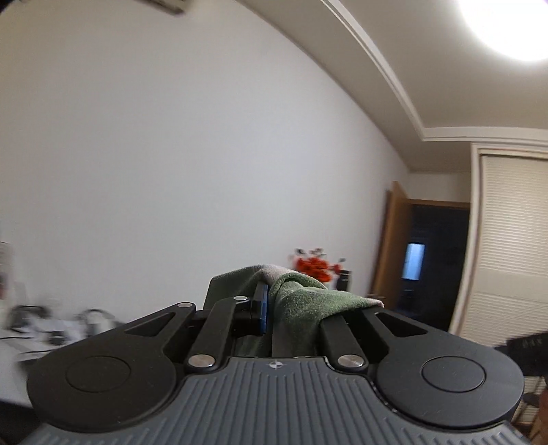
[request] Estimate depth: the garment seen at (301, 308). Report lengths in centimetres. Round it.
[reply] About 9 centimetres from the camera.
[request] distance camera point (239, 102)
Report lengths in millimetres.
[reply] Maybe 1048 millimetres.
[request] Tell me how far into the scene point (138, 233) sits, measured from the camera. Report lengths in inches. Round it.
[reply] 33 inches, roughly.
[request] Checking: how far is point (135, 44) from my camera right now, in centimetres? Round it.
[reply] Depth: 67 centimetres.
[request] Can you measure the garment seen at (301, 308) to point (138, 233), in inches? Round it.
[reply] About 35 inches apart.
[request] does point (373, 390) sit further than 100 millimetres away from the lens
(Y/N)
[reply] N.
